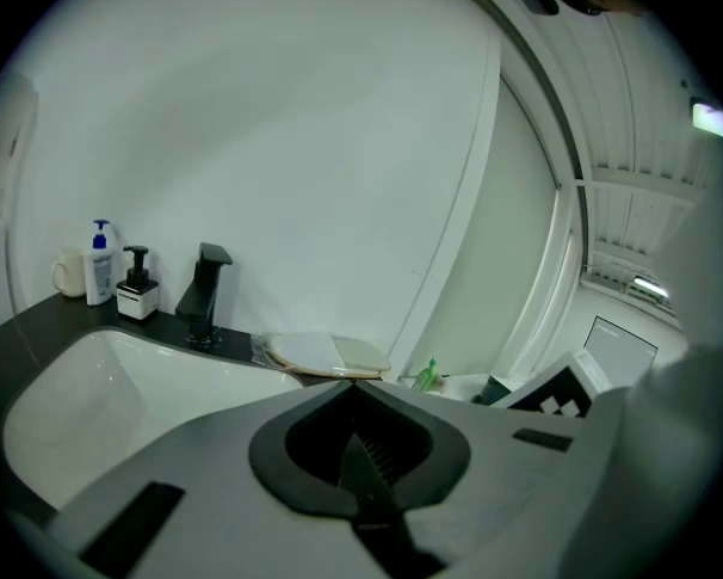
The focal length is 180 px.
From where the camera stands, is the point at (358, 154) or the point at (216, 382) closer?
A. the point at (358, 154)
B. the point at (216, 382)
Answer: B
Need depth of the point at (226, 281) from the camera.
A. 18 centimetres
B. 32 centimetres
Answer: B
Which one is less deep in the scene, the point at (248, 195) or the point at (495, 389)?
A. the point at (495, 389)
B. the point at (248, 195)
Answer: B
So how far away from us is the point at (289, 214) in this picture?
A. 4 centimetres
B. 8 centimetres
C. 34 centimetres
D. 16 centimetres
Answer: C
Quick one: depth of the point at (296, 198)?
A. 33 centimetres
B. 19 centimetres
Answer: A
